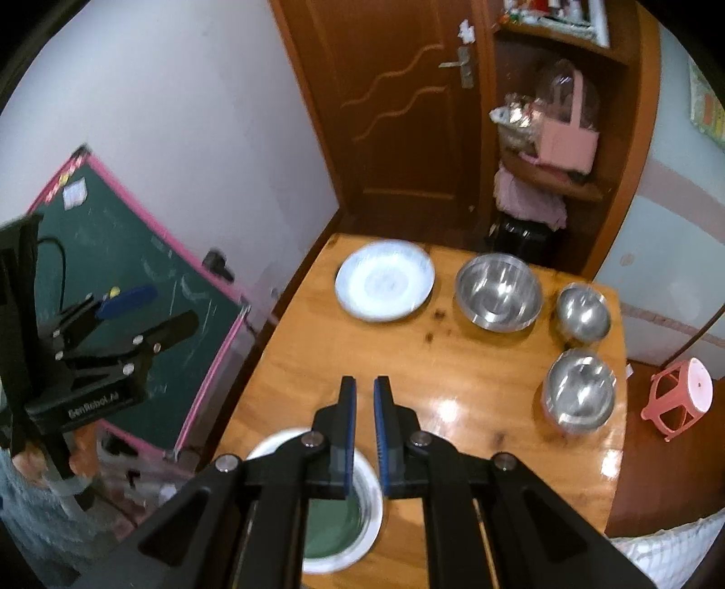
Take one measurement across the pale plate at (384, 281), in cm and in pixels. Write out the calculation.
Physical size ≈ 18.3 cm
Edges: (335, 281), (434, 281)
Size in pixels = 434 − 335 = 99 px
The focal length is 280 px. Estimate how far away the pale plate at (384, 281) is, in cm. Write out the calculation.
Depth = focal length × physical size ÷ size in pixels = 280 × 18.3 ÷ 99 = 51.8 cm
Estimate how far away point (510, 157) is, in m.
0.639
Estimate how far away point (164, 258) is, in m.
0.548
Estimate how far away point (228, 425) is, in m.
0.428
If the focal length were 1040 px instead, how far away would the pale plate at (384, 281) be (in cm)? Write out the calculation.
Depth = focal length × physical size ÷ size in pixels = 1040 × 18.3 ÷ 99 = 192.2 cm
